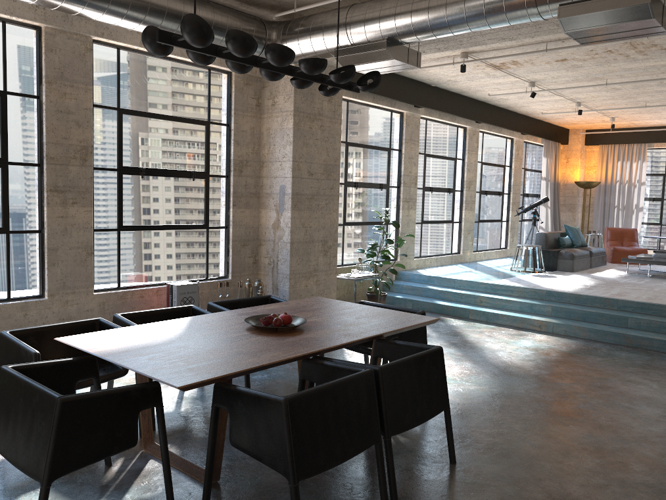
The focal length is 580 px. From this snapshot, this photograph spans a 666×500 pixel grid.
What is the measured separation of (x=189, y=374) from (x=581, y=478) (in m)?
2.46

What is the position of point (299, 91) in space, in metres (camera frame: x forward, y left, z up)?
(7.11, 0.41, 1.93)

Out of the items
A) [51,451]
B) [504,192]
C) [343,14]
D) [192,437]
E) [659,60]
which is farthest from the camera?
[504,192]

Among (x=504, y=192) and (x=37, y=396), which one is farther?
(x=504, y=192)

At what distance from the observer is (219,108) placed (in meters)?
7.01

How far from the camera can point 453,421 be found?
175 inches

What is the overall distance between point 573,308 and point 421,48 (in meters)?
3.98

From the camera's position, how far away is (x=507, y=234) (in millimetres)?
13481

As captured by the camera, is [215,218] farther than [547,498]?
Yes

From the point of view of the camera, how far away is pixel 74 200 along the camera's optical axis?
569 centimetres

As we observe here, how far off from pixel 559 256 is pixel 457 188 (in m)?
2.32

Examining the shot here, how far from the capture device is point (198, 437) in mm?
4008

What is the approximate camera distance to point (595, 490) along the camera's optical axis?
3.43 meters

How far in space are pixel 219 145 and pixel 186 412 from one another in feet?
11.9

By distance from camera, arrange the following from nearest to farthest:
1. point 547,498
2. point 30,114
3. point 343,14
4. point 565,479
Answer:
point 547,498
point 565,479
point 30,114
point 343,14

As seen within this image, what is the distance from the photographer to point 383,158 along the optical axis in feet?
31.5

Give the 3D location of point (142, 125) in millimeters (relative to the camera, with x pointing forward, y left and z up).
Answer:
(6256, 2046, 1330)

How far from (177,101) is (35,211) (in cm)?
200

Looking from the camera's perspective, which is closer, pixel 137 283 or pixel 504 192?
pixel 137 283

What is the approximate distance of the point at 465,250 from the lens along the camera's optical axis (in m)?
11.9

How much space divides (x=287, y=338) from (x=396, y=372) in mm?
784

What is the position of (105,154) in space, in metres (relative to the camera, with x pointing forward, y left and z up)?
(5.97, 2.33, 0.98)

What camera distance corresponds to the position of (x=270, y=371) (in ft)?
18.3
